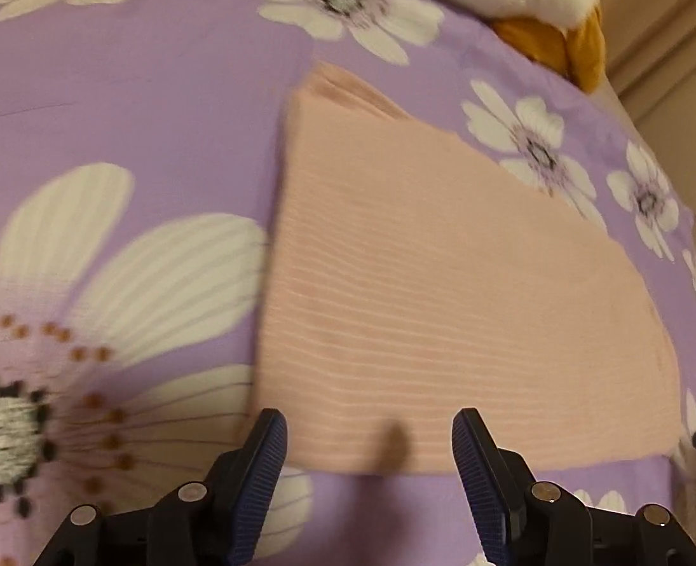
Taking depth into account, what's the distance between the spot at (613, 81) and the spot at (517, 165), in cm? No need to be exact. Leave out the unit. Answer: 128
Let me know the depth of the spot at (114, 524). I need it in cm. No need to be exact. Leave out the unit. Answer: 6
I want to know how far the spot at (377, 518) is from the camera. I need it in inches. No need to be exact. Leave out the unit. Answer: 5
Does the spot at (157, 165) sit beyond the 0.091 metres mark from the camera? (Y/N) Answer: Y.
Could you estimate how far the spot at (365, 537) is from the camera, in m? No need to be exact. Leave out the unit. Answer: 0.13
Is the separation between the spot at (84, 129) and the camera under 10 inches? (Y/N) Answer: Y.
